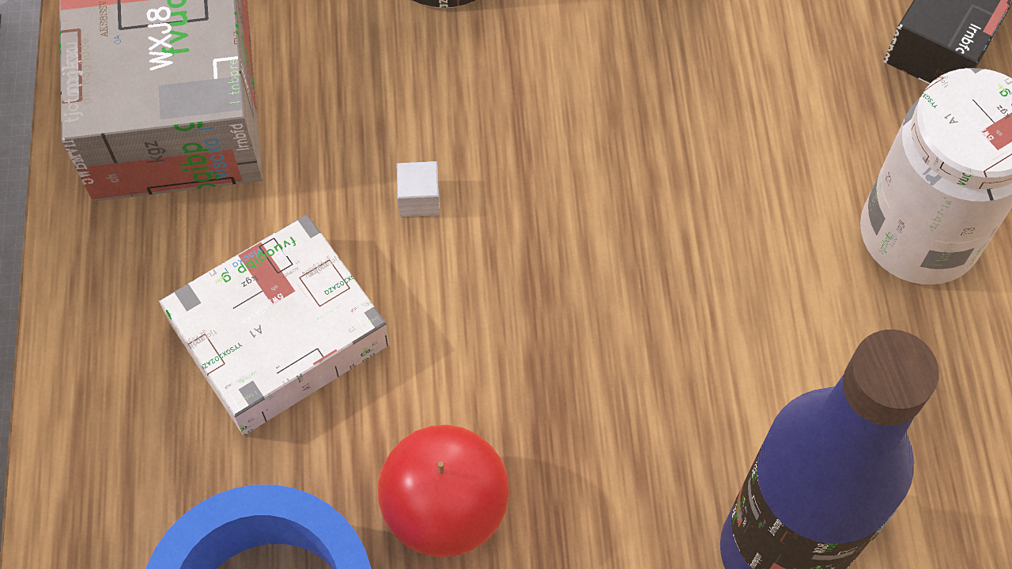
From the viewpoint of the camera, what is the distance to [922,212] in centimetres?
72.0

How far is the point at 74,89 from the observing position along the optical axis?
757 millimetres

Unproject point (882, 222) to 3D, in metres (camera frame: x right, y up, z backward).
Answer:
(0.194, 0.032, -0.756)

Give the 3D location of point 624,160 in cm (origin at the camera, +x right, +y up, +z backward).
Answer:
(6.6, 6.9, -81.6)

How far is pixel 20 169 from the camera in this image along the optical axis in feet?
4.969

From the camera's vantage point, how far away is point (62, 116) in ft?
2.461

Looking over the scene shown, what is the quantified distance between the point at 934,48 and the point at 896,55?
0.088 ft

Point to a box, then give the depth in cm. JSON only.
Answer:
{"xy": [275, 323], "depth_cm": 74.0}

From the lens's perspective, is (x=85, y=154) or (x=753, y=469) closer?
(x=753, y=469)

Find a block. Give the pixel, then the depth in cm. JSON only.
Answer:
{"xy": [417, 189], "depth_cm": 78.3}

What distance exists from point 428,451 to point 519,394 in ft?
0.286

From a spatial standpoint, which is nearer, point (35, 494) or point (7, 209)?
point (35, 494)

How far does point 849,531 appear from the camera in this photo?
1.930 ft

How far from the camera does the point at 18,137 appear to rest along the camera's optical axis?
1.532 metres

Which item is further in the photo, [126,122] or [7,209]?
[7,209]

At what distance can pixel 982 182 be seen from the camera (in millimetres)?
685

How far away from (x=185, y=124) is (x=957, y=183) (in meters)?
0.382

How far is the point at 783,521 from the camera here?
0.606 m

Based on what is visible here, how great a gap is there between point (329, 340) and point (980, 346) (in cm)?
33.9
